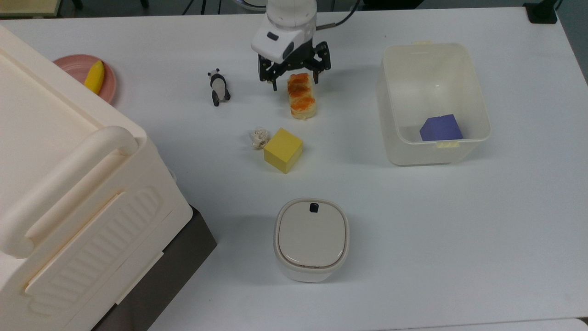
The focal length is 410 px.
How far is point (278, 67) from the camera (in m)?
0.850
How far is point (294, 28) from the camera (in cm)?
70.0
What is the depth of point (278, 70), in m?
0.846
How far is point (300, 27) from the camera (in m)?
0.700
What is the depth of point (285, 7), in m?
0.662
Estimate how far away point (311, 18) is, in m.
0.701
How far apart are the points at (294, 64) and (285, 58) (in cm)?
5.4
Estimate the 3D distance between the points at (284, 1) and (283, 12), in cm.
2.7
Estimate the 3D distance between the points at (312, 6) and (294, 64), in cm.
16.0
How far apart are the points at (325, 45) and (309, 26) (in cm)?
11.5
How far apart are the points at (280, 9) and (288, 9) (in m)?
0.013
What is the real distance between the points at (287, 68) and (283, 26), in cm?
13.6
